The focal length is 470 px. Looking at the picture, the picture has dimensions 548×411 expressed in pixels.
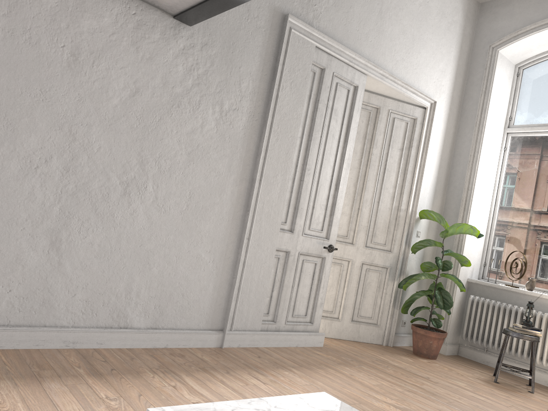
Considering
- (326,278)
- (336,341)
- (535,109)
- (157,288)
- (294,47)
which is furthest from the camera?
(535,109)

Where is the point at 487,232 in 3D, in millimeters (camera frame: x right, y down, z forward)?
(2684, 289, 5973)

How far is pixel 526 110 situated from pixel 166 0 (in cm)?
471

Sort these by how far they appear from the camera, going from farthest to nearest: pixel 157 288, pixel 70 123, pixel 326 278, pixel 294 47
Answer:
1. pixel 326 278
2. pixel 294 47
3. pixel 157 288
4. pixel 70 123

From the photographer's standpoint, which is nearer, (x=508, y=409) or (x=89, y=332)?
(x=89, y=332)

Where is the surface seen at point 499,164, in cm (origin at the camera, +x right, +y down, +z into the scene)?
(286, -57, 601)

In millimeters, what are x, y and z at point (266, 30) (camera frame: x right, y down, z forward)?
(-66, -1528, 4044)

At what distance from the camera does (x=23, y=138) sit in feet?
9.72

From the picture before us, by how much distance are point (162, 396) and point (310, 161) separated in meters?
2.56

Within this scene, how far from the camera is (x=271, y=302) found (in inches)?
173

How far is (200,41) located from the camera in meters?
3.67

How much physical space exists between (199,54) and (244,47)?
44 centimetres

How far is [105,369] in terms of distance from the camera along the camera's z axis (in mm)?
2960

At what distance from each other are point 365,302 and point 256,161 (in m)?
2.32

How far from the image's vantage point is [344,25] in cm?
462

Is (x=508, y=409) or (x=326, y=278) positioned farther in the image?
(x=326, y=278)

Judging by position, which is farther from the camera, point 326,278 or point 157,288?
point 326,278

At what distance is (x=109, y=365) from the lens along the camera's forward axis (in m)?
3.05

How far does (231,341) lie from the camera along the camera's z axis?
4.07 m

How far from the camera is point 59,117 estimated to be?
121 inches

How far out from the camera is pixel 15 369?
2.69 meters

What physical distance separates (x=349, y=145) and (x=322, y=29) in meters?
1.15

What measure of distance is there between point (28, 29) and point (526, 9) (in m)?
5.39
